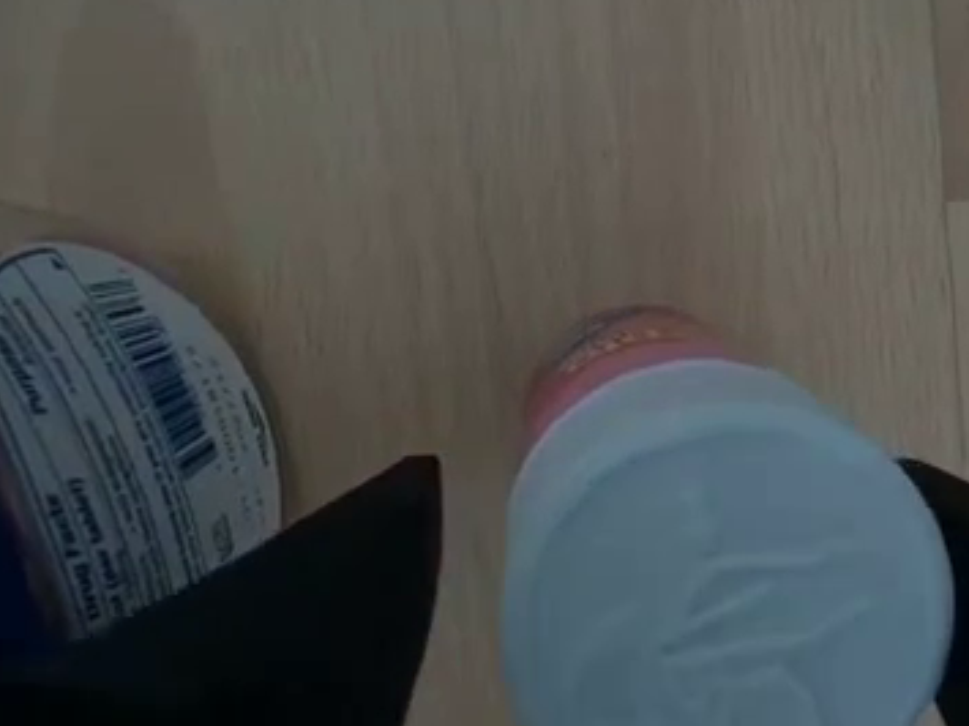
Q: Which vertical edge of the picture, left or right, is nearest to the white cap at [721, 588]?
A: right
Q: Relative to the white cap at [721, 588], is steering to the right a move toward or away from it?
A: toward
